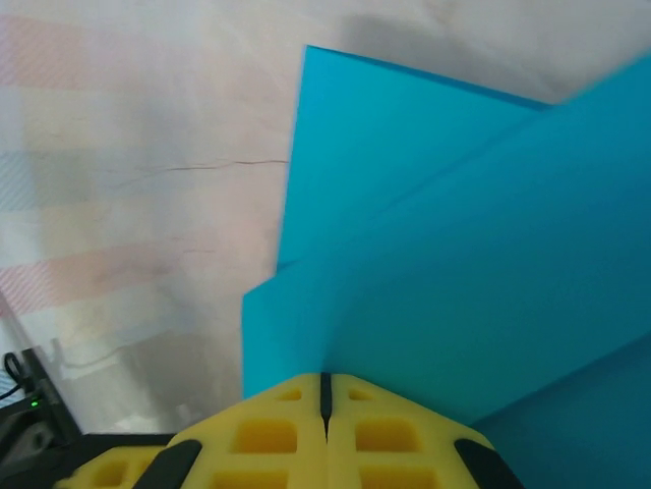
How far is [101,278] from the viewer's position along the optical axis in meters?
0.219

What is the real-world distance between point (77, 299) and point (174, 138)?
0.188 meters

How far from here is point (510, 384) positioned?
0.210 feet

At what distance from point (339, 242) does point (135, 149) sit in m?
0.110

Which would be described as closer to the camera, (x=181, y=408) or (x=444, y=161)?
(x=444, y=161)

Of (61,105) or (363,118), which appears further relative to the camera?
(61,105)

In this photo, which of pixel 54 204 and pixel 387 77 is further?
pixel 54 204

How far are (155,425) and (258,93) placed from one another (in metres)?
0.185

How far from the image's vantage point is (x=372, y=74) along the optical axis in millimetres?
72

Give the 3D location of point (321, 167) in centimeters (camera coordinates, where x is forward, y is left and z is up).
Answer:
(8.4, 0.0, 1.7)

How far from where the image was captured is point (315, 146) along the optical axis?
0.085 meters

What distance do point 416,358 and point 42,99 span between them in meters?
0.259

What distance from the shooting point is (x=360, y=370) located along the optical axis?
8.5cm

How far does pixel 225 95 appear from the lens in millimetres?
108

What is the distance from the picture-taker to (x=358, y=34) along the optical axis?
76 millimetres

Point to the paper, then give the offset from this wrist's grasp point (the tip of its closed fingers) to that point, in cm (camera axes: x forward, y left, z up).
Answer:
(458, 285), offset (-2.6, -2.2, 2.8)

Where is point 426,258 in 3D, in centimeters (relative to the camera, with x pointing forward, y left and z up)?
(7.0, -1.8, -0.2)

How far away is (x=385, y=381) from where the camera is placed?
8.1 centimetres
